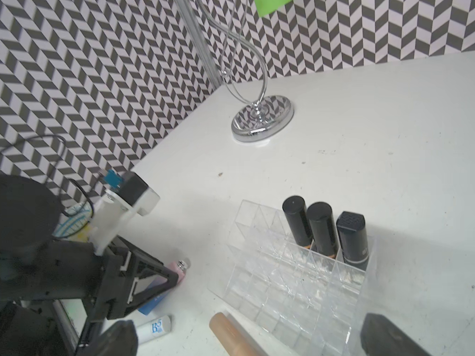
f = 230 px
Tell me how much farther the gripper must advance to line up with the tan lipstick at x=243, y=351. 2.9 inches
